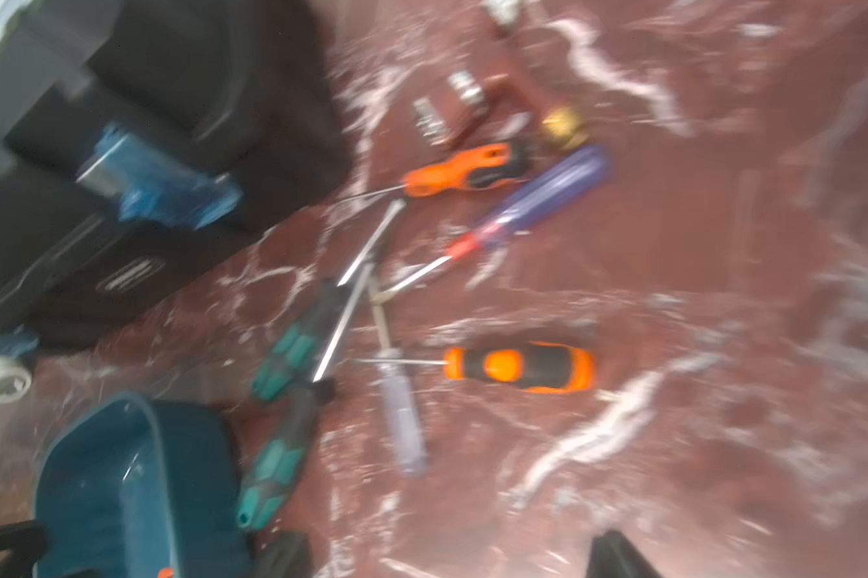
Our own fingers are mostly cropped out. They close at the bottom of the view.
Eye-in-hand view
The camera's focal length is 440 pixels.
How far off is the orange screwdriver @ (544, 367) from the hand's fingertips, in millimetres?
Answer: 142
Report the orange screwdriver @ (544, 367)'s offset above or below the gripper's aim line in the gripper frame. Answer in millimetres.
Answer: 41 down
